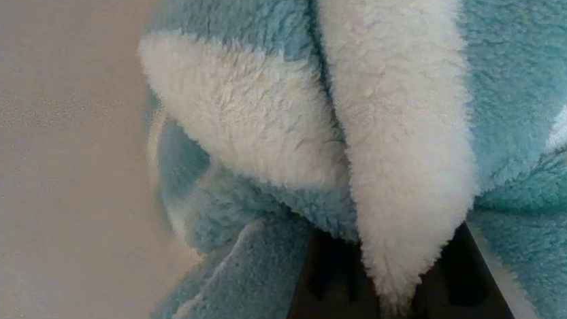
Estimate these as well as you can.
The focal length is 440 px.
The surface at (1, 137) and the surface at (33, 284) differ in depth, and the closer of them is the surface at (33, 284).
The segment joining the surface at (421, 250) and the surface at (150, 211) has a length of 27 centimetres.
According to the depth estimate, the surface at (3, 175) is 34 centimetres from the camera.
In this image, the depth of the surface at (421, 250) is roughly 9 centimetres.
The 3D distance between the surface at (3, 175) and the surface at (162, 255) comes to 13 centimetres.
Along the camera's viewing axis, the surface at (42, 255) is 31 centimetres out.
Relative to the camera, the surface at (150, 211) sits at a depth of 33 centimetres.
